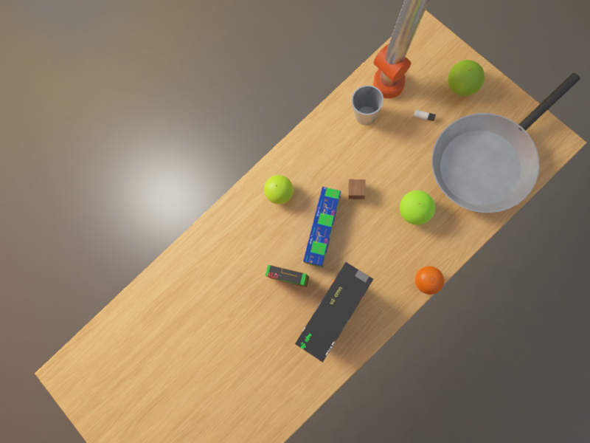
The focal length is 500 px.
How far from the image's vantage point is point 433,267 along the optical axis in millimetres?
1111

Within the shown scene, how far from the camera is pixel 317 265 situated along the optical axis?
1160 millimetres

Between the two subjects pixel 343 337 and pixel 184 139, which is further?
pixel 184 139

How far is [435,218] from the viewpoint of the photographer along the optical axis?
1176 millimetres

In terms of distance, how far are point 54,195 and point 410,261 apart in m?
1.610

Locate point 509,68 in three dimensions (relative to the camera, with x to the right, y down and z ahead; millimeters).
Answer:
(865, -616, 1995)

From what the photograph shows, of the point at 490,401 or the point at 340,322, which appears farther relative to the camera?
the point at 490,401

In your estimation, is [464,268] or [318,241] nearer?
[318,241]

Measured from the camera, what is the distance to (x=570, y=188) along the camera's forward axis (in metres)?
1.880

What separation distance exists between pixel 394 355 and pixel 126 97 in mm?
1543

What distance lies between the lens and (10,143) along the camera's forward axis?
7.134ft

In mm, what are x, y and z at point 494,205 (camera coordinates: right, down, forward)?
(463, -37, 1151)

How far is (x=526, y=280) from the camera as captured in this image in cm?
183.4

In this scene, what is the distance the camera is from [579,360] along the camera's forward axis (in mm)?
1764

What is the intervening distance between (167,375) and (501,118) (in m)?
0.993

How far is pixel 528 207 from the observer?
6.180ft

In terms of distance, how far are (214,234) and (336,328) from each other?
0.473m
